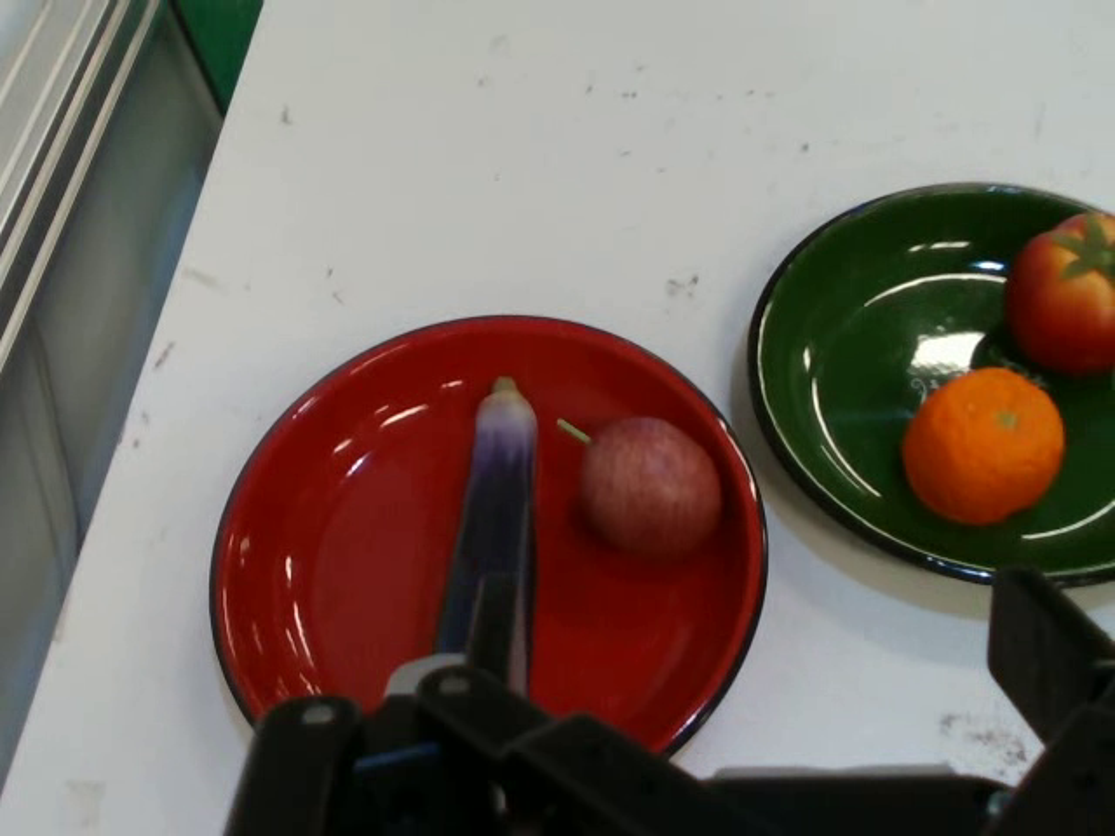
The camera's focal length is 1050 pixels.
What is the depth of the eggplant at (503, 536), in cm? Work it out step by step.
True span ≈ 3.3 cm
Opposite edges: (459, 535), (534, 537)
Apparent span = √((534 − 459)² + (537 − 535)²) = 75 px
Depth = focal length × true span / apparent span = 1050 × 3.3 / 75 = 46.2 cm
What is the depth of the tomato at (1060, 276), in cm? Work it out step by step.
True span ≈ 6.9 cm
Opposite edges: (1060, 223), (1060, 371)
Apparent span = 371 − 223 = 148 px
Depth = focal length × true span / apparent span = 1050 × 6.9 / 148 = 49.0 cm
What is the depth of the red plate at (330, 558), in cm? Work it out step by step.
True span ≈ 24.1 cm
Opposite edges: (228, 507), (764, 546)
Apparent span = √((764 − 228)² + (546 − 507)²) = 537 px
Depth = focal length × true span / apparent span = 1050 × 24.1 / 537 = 47.1 cm
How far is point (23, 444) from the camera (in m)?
0.774
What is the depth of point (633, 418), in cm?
46.8
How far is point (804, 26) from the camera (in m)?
0.666
